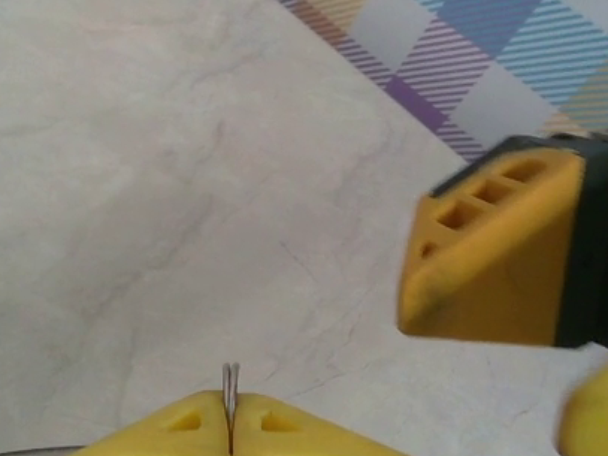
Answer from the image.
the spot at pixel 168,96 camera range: 521 millimetres
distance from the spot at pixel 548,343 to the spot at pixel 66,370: 258 millimetres
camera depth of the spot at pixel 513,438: 449 millimetres
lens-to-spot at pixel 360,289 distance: 476 millimetres
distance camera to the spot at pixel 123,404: 331 millimetres
